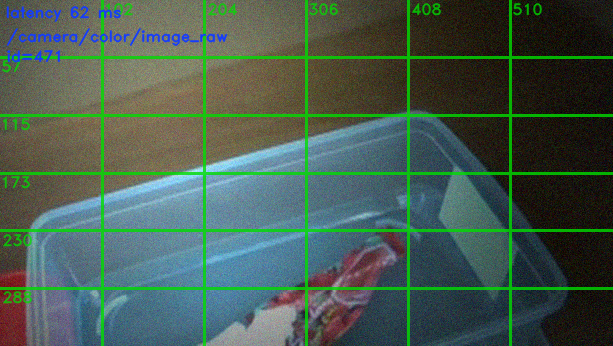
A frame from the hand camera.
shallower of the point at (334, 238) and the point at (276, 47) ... point at (334, 238)
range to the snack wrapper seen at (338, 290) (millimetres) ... 496
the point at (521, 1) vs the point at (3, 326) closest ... point at (3, 326)
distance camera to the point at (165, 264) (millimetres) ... 526
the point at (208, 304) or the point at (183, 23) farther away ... point at (183, 23)
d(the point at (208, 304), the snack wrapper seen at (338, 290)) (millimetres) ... 103
